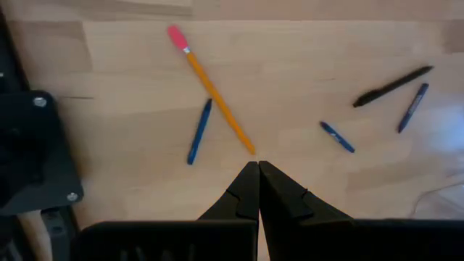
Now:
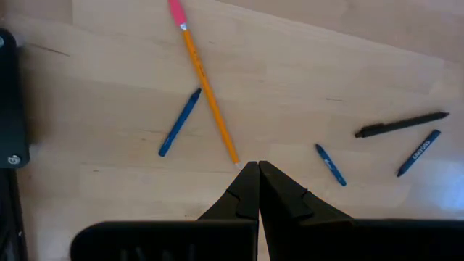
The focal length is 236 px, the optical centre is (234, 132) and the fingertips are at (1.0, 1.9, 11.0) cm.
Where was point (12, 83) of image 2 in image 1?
[58, 134]
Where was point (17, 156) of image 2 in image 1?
[75, 193]
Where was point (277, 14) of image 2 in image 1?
[262, 18]
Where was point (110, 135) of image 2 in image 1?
[143, 158]
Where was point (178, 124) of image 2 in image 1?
[198, 134]
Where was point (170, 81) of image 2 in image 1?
[183, 99]
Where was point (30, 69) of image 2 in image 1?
[65, 118]
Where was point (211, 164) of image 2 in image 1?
[233, 162]
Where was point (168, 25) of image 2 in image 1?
[173, 52]
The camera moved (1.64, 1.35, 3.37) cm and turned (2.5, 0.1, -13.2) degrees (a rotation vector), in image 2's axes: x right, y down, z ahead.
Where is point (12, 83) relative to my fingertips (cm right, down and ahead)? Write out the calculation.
In image 1: (58, 134)
Lens distortion: small
Without the rotation = (58, 134) rotated by (-2.5, -0.1, 13.2) degrees = (61, 104)
Shift in x = 61 − 12 = 49 px
Pixels from centre = 61 − 234 = -173 px
Depth = (focal length × move right − pixels from centre × move ahead) / shift = (236 × 1.64 − (-173) × 3.37) / 49 = (387.04 − (-583.01)) / 49 = 970.05 / 49 = 19.8 cm
Right of the camera ≈ -18.9 cm
Down from the camera ≈ -4.2 cm
From the fingertips = (right, down, depth) − fingertips = (-18.9, -4.2, 19.8) − (1.0, 1.9, 11.0) = (-19.9, -6.1, 8.8) cm
Between the fingers? no
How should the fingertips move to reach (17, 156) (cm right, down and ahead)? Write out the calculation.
In image 1: (75, 193)
Lens distortion: small
Without the rotation = (75, 193) rotated by (-2.5, -0.1, 13.2) degrees = (62, 166)
Shift in x = 62 − 17 = 45 px
Pixels from centre = 62 − 234 = -172 px
Depth = (focal length × move right − pixels from centre × move ahead) / shift = (236 × 1.64 − (-172) × 3.37) / 45 = (387.04 − (-579.64)) / 45 = 966.68 / 45 = 21.5 cm
Right of the camera ≈ -20.0 cm
Down from the camera ≈ 2.2 cm
From the fingertips = (right, down, depth) − fingertips = (-20.0, 2.2, 21.5) − (1.0, 1.9, 11.0) = (-21.0, 0.3, 10.5) cm
Between the fingers? no
